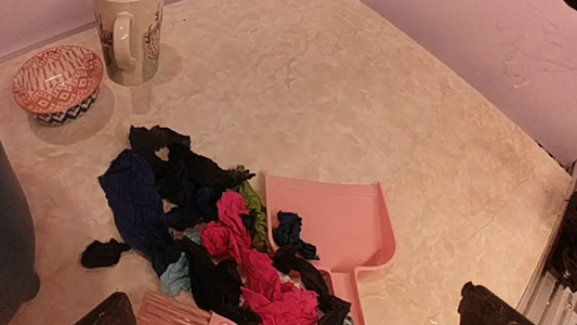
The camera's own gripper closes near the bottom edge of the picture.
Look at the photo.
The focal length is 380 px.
(1) Is the separation between the pink dustpan near <346, 220> and the tool tip below 100 mm? True or false?
Solution: false
(2) Need the left-right offset of the beige mug near <122, 49> wrt the fingertips. A rough figure will do.
Solution: Best guess: 180 mm left.
(3) If I'm looking through this camera, how far away is the beige mug near <122, 49>? A rough figure will do.
Solution: The camera is 372 mm from the beige mug near <122, 49>.
